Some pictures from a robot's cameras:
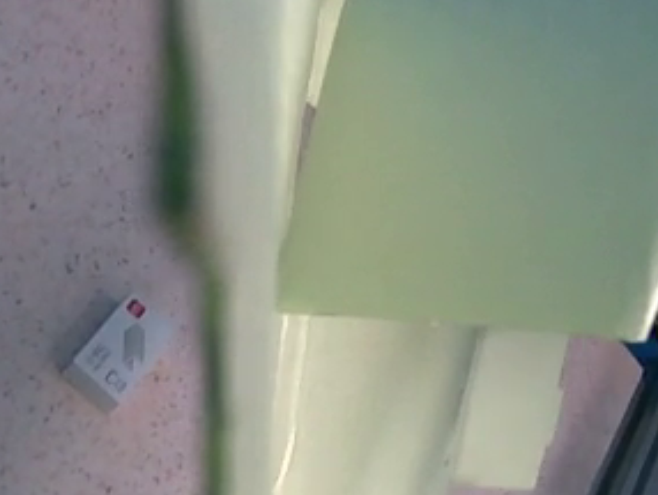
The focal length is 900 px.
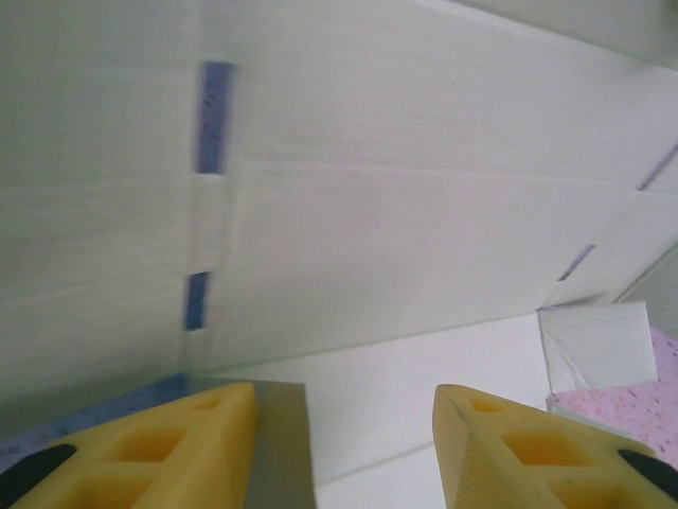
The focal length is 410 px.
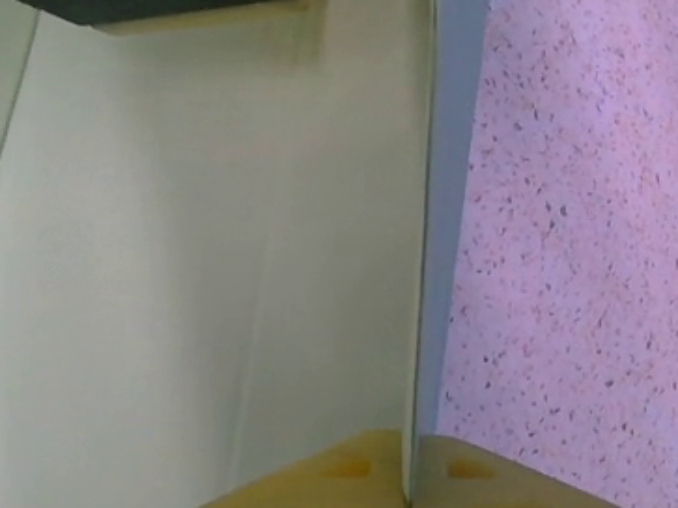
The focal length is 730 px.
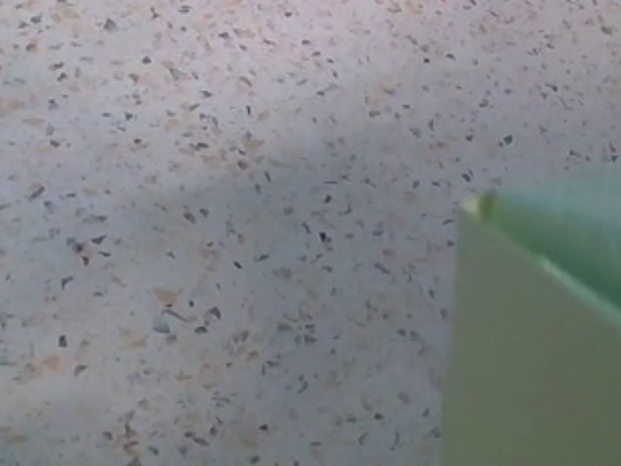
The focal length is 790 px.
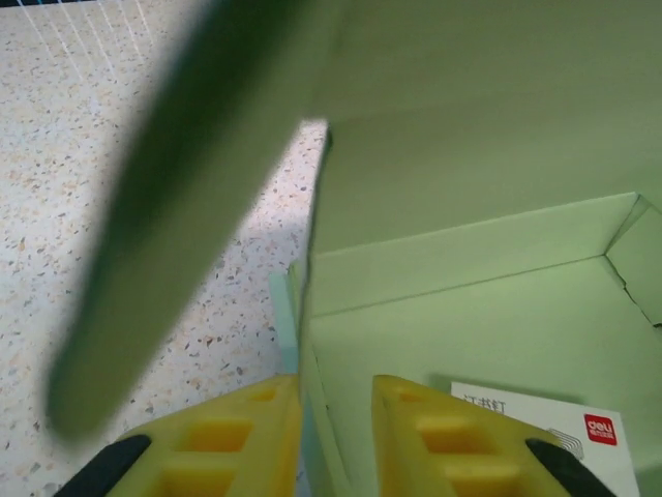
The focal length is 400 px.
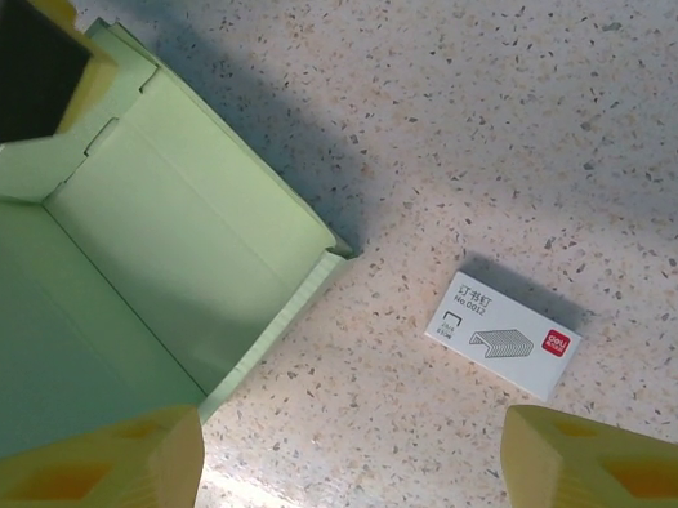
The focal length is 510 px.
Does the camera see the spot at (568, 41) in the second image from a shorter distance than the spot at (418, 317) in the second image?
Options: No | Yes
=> Yes
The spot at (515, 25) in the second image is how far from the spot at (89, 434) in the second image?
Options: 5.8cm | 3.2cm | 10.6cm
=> 10.6cm
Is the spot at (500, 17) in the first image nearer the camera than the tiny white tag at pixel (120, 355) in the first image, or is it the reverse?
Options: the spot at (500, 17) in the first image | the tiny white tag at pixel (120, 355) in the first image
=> the spot at (500, 17) in the first image
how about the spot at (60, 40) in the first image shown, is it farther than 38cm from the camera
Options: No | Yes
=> Yes
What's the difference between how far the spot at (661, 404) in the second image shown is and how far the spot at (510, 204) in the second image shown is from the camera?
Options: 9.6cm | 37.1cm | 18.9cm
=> 9.6cm
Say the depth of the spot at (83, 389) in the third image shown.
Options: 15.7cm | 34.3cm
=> 15.7cm
